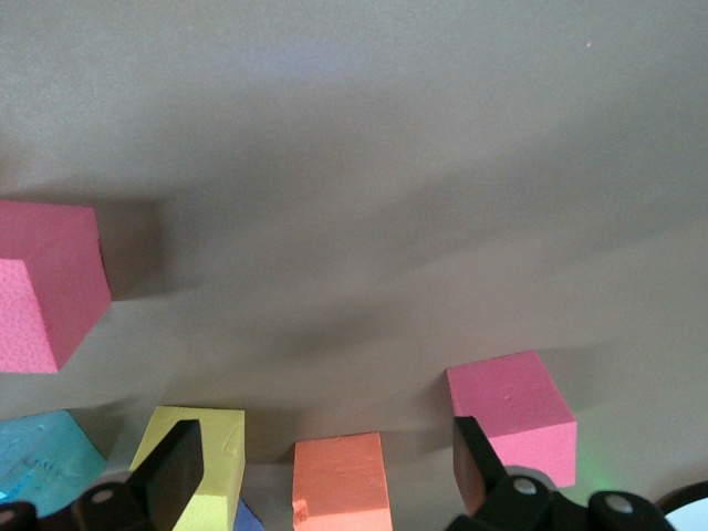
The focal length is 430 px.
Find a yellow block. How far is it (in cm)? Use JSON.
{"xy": [210, 511], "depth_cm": 25.0}
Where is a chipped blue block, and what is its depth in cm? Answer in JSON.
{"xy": [50, 461], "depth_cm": 26.9}
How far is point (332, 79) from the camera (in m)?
0.196
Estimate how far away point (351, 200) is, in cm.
22.6
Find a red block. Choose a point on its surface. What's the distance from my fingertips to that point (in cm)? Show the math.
Where the fingertips would meet: at (328, 423), depth ≈ 16.4 cm
Red block: at (55, 295), depth ≈ 19.4 cm
Forward = object depth - fingertip depth = 19.4 - 16.4 = 3.0 cm
Right of the fingertips ≈ -12.6 cm
Down from the fingertips ≈ -4.7 cm
Distance = √(forward² + right² + down²) = √(3.0² + (-12.6)² + (-4.7)²) = 13.8 cm
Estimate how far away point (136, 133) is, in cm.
20.4
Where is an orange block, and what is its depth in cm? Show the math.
Position in the image: (340, 492)
Edge pixels: (293, 481), (385, 481)
Apparent span = 385 - 293 = 92 px
Actual span ≈ 6.2 cm
Distance from the camera = focal length · actual span / apparent span = 430 · 6.2 / 92 = 29.0 cm
